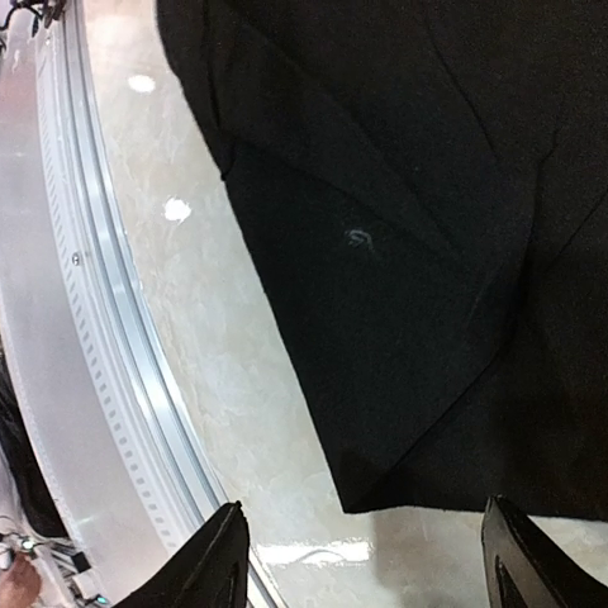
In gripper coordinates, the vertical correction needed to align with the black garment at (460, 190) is 6.6 cm up.
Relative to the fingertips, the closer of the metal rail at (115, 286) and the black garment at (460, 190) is the black garment.
